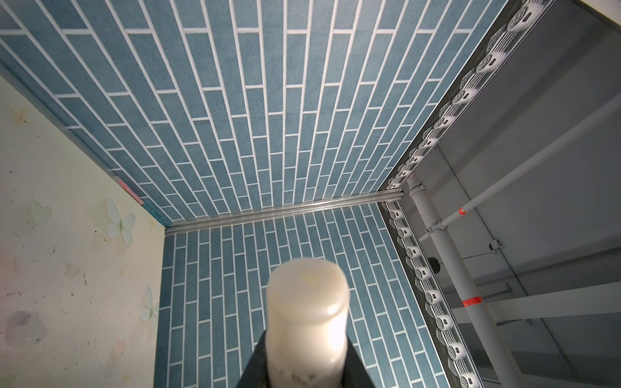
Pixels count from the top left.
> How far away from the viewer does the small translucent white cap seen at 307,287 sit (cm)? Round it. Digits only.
6
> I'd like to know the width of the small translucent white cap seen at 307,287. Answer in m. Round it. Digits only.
0.02
